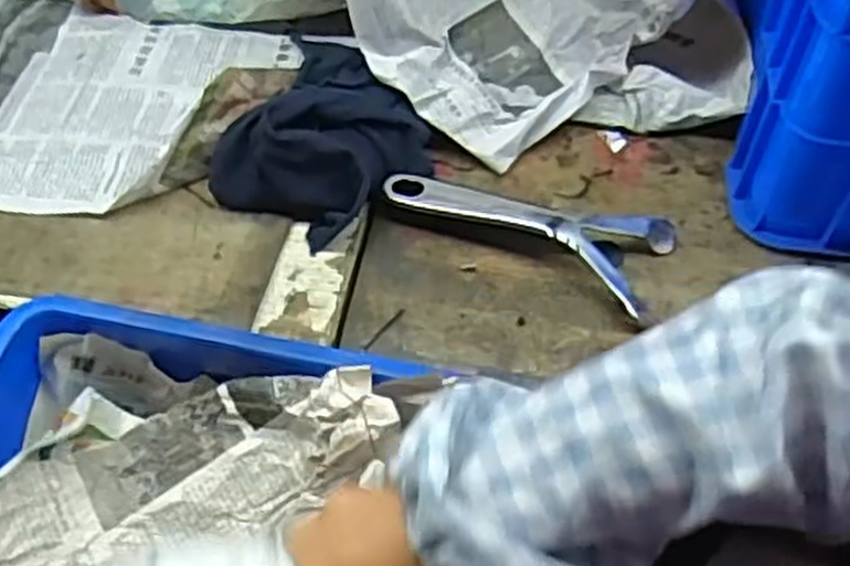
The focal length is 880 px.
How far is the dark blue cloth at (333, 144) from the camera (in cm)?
65.8
